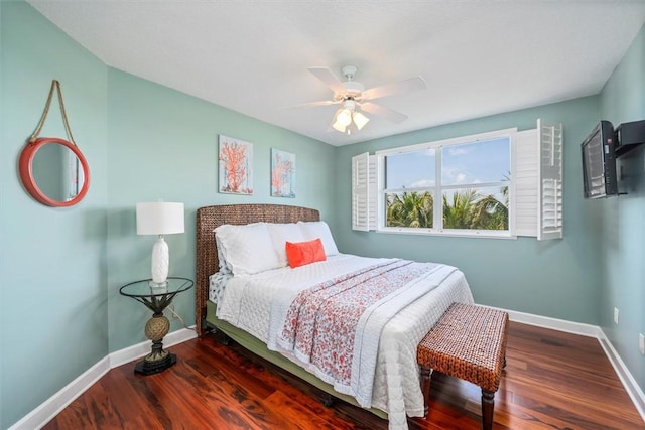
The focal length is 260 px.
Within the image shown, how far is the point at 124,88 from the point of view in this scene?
225 cm

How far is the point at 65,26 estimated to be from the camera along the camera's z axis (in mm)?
1720

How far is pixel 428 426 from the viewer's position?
1550 mm

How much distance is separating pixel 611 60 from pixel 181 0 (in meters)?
3.12

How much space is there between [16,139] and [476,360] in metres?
2.83

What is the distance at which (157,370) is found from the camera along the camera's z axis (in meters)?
2.08

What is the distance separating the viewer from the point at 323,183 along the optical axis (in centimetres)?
447

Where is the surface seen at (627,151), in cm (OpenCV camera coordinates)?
(215, -45, 184)

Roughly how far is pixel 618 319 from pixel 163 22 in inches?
158

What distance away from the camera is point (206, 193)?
112 inches

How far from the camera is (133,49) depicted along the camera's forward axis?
1942 millimetres

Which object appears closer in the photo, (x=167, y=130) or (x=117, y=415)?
(x=117, y=415)

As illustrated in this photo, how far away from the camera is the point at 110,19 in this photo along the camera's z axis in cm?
164

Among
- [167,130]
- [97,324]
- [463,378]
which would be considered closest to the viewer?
[463,378]

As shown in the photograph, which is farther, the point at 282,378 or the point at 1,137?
the point at 282,378

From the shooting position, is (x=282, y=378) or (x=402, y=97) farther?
(x=402, y=97)

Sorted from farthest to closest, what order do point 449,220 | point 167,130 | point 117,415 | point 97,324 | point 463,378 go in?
point 449,220 > point 167,130 > point 97,324 > point 117,415 > point 463,378

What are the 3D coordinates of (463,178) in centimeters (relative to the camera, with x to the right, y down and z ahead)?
(189, -49, 351)

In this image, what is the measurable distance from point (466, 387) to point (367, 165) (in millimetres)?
3026

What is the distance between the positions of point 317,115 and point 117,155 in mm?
2082

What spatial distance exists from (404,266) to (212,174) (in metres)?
2.32

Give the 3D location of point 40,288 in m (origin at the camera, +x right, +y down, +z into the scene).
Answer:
(-1.75, 0.46, 1.62)

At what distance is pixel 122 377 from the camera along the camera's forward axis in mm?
2021
